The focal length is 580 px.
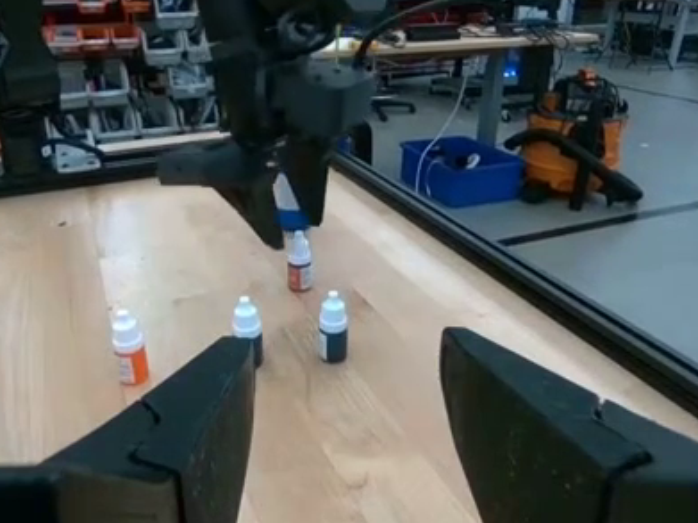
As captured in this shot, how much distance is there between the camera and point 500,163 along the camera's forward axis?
3.07 m

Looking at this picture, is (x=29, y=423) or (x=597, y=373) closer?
(x=29, y=423)

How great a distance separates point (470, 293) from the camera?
0.47m

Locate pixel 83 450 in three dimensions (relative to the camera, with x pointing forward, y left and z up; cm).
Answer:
(5.8, 2.8, -2.0)

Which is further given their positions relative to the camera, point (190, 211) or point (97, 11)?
point (97, 11)

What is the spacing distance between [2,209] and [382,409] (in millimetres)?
514

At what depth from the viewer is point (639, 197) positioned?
3096mm

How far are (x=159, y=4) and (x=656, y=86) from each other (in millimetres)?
4750

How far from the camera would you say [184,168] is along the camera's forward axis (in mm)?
352

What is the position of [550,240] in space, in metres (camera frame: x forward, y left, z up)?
(2.680, -0.898, 0.098)

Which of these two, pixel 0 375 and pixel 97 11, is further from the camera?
pixel 97 11

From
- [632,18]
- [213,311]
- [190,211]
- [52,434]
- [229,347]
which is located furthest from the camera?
[632,18]

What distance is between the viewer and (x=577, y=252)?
2.57 meters

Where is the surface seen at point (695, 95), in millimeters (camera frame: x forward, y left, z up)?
(5065, -2891, 1400)

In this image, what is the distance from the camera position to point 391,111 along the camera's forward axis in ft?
15.75

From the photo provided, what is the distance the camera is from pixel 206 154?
359 mm

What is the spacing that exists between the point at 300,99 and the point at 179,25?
7.208 ft

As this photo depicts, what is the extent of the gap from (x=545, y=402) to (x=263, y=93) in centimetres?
33.2

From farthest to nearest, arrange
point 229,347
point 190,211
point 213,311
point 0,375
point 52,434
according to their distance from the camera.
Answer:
1. point 190,211
2. point 213,311
3. point 0,375
4. point 52,434
5. point 229,347

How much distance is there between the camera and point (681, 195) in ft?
10.48

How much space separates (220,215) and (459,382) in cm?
54.0

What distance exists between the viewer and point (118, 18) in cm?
229.4

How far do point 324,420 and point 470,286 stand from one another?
197 millimetres
